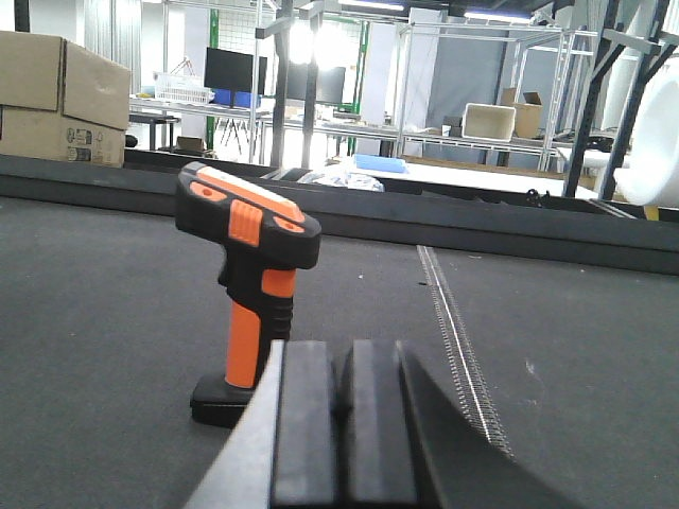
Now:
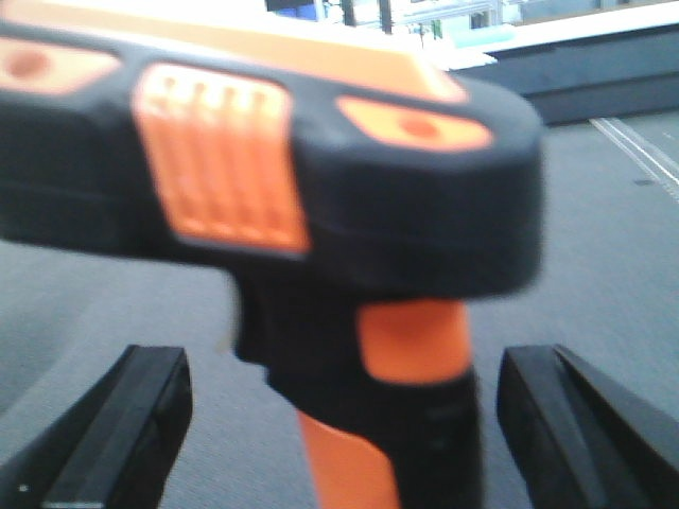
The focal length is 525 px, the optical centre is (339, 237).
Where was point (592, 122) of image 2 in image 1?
[417, 246]
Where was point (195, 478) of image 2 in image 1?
[158, 362]
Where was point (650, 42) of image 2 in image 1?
[457, 206]
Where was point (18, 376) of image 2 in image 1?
[39, 311]
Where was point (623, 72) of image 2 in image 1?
[438, 220]
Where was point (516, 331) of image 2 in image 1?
[327, 334]
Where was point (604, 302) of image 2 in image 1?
[373, 330]
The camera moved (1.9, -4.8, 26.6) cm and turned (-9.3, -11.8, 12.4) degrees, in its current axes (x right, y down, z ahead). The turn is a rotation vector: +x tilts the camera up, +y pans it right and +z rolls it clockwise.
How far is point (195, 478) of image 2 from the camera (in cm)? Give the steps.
Match in image 1: (158, 362)
Lens distortion: small
Without the rotation = (158, 362) rotated by (9.3, 11.8, -12.4) degrees = (295, 294)
Disparity in y = 294 - 478 = -184 px
Pixels from centre = 294 - 237 = 57 px
Depth = (focal length · move down - pixels from centre · move ahead) / disparity = (525 · (-4.8) - 57 · 26.6) / (-184) = (-2520 - 1516.2) / (-184) = -4036.2 / (-184) = 21.9 cm
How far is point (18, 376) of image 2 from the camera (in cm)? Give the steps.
Match in image 1: (39, 311)
Lens distortion: small
Without the rotation = (39, 311) rotated by (9.3, 11.8, -12.4) degrees = (183, 268)
Disparity in x = 183 - 18 = 165 px
Pixels from centre = 183 - 339 = -156 px
Depth = (focal length · move right - pixels from centre · move ahead) / disparity = (525 · 1.9 - (-156) · 26.6) / 165 = (997.5 - (-4149.6)) / 165 = 5147.1 / 165 = 31.2 cm
